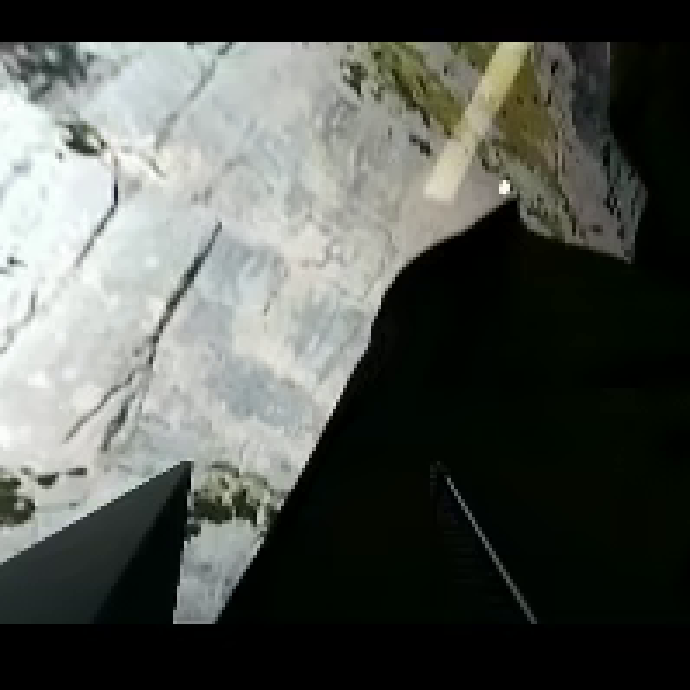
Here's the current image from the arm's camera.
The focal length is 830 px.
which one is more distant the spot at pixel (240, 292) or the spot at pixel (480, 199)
The spot at pixel (480, 199)

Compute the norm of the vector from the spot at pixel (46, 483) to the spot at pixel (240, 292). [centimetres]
7.4 centimetres

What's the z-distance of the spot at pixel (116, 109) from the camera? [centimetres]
20.2 centimetres

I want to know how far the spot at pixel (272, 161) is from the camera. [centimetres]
23.6 centimetres

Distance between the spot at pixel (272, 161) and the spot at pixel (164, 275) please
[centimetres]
4.6 centimetres

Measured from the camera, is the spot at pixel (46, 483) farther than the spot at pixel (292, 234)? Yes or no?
No

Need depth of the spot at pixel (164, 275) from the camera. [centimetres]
21.9 centimetres

